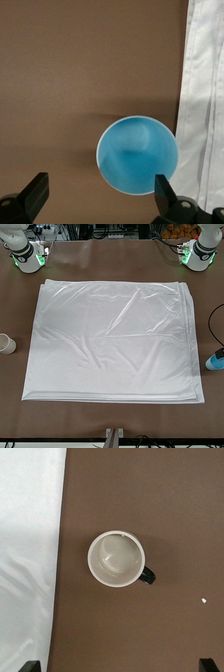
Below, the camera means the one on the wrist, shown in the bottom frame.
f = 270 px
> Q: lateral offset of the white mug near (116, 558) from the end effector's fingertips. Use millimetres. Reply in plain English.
To be in line with the white mug near (116, 558), the fingertips should slide 29 millimetres to the left.
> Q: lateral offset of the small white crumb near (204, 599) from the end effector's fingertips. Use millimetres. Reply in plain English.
To be in line with the small white crumb near (204, 599), the fingertips should slide 147 millimetres to the right.
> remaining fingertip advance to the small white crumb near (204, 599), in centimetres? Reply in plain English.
The along-axis distance from the fingertips to the small white crumb near (204, 599) works out to 37.0 centimetres.
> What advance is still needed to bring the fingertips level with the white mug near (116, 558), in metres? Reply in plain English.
The fingertips would draw even with the white mug near (116, 558) after a forward move of 0.368 metres.
